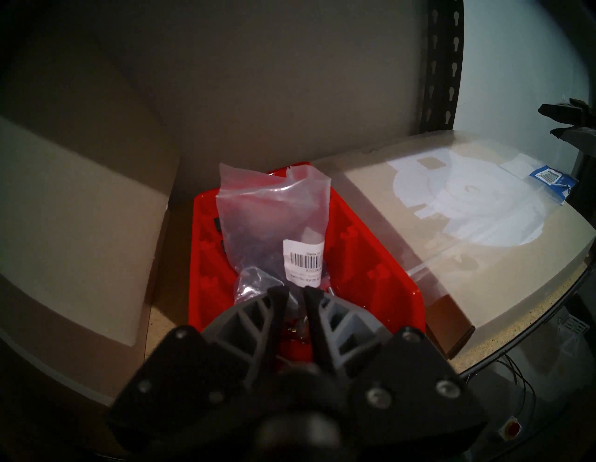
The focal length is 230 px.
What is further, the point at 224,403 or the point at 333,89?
the point at 333,89

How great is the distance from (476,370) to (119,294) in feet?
0.719

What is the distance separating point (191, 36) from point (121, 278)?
26.7 centimetres

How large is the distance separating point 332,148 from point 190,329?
1.095 ft

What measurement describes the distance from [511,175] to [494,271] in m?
0.135

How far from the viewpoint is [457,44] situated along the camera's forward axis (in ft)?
0.819

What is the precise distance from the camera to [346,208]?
0.142 meters

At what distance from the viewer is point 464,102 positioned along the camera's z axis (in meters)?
0.354

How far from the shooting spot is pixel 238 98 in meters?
0.273

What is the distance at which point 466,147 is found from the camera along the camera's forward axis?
0.782 feet

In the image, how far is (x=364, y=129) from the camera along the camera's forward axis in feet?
1.131

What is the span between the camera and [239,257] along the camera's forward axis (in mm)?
137

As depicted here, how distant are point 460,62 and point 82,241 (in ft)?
1.475

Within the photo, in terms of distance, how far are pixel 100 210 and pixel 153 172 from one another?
79 millimetres

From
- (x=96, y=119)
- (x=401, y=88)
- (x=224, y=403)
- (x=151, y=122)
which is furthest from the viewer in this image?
(x=401, y=88)

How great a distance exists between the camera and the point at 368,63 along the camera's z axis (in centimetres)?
28.2

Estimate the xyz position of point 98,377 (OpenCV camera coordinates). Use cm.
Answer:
(-12.4, 9.3, 11.0)

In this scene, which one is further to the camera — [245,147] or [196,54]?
[245,147]

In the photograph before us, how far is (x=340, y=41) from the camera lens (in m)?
0.257

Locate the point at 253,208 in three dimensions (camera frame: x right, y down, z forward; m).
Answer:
(-0.023, -0.011, 0.120)

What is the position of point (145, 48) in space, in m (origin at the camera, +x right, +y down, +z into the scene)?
(-0.169, -0.203, 0.204)

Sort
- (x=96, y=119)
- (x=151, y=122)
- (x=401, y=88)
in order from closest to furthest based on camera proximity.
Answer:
(x=96, y=119) → (x=151, y=122) → (x=401, y=88)

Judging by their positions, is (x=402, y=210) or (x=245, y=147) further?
(x=245, y=147)
